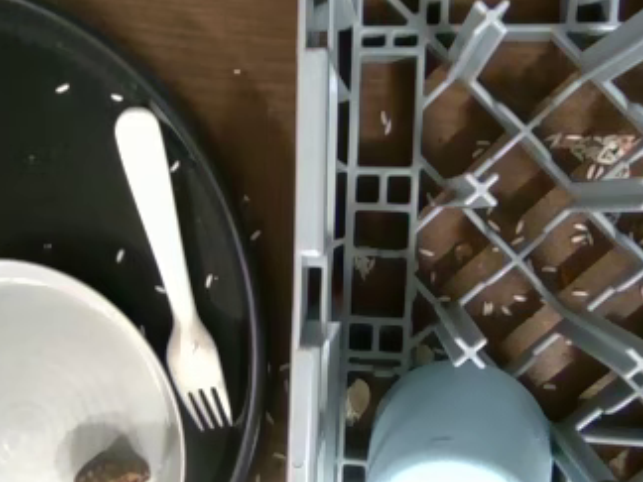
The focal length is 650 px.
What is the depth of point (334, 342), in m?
0.252
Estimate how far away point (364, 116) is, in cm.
29.2
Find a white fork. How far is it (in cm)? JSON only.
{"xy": [137, 135], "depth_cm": 30.7}
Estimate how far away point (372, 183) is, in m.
0.289
